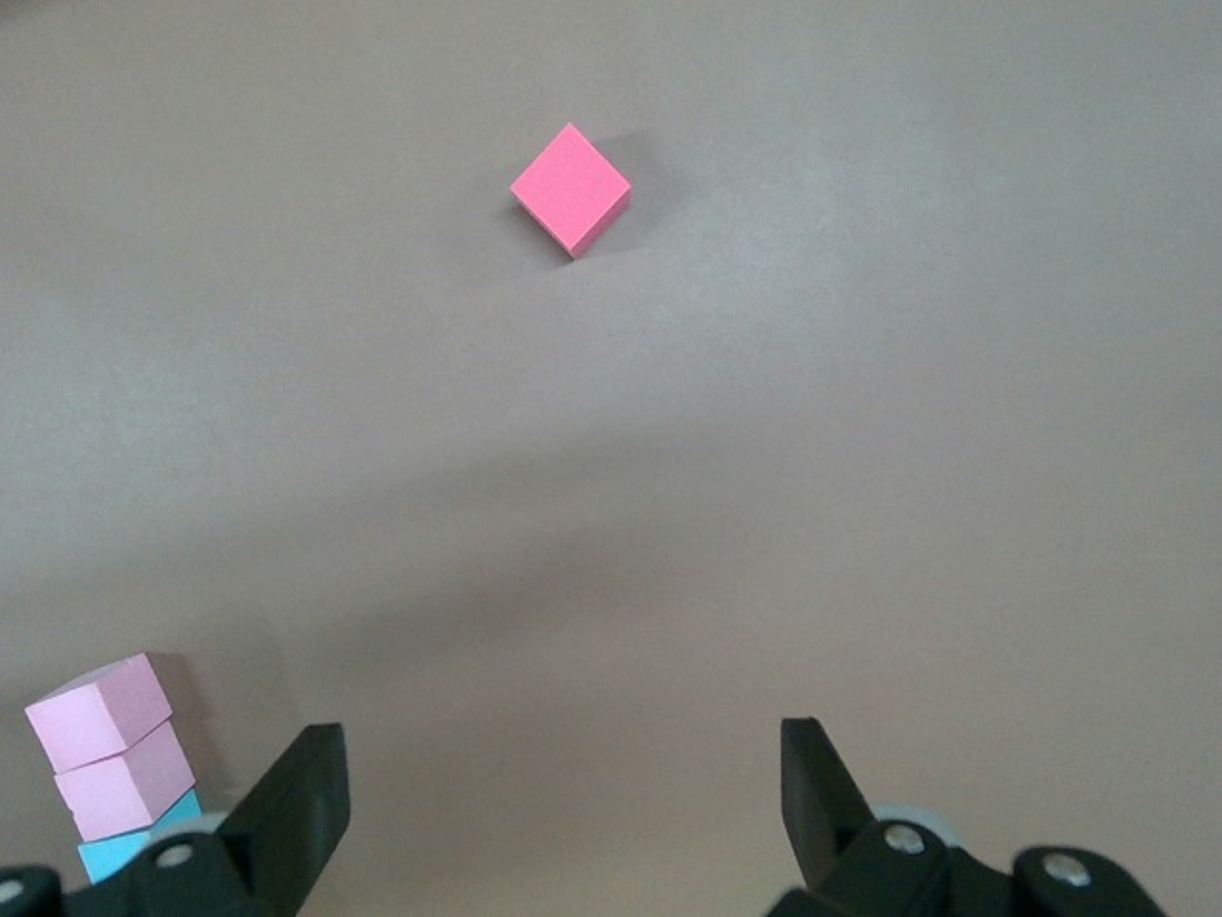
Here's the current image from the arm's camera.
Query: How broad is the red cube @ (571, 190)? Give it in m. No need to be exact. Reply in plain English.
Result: Measured across, the red cube @ (571, 190) comes to 0.06 m.
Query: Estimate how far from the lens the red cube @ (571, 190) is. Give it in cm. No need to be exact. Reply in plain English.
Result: The red cube @ (571, 190) has a depth from the camera of 49 cm.
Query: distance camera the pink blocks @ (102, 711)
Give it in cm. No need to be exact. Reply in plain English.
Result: From where the picture was taken, the pink blocks @ (102, 711) is about 55 cm away.
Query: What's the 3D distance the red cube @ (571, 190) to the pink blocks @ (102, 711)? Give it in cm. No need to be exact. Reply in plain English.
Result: Measured in 3D, the distance from the red cube @ (571, 190) to the pink blocks @ (102, 711) is 52 cm.
